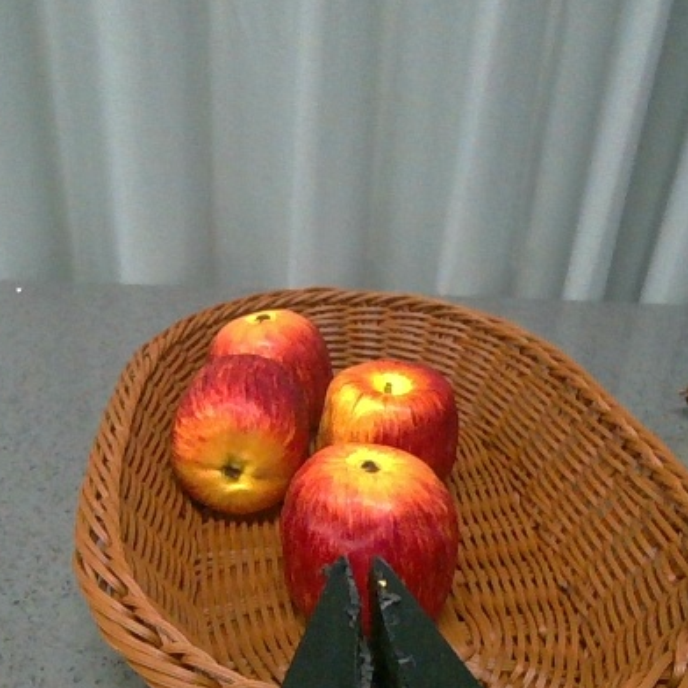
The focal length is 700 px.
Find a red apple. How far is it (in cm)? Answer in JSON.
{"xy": [362, 502], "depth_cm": 24.8}
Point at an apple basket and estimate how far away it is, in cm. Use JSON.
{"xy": [595, 611], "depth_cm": 27.3}
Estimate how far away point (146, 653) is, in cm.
18.9
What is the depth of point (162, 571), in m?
0.26
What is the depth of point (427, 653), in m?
0.08
